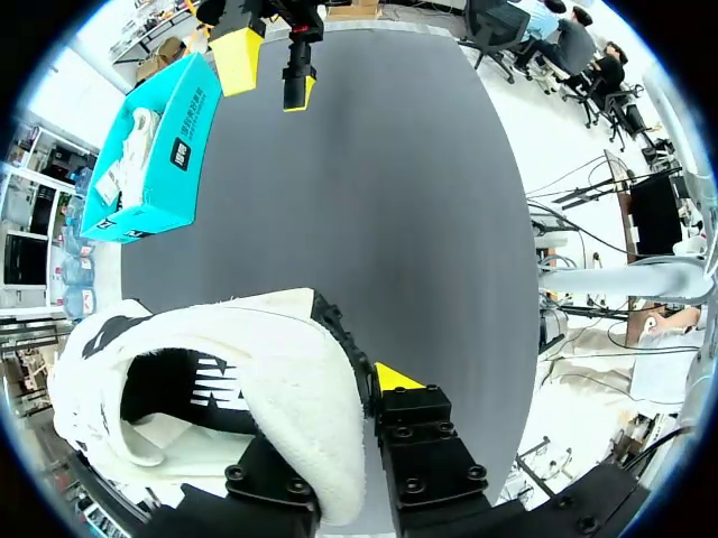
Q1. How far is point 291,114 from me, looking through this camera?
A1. 39.6 cm

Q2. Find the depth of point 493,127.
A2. 39.8 cm

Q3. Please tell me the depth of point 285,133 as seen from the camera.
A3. 39.4 cm

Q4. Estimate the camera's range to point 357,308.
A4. 38.3 cm

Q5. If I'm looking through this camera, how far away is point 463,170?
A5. 39.2 cm

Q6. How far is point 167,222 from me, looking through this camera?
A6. 34.0 cm

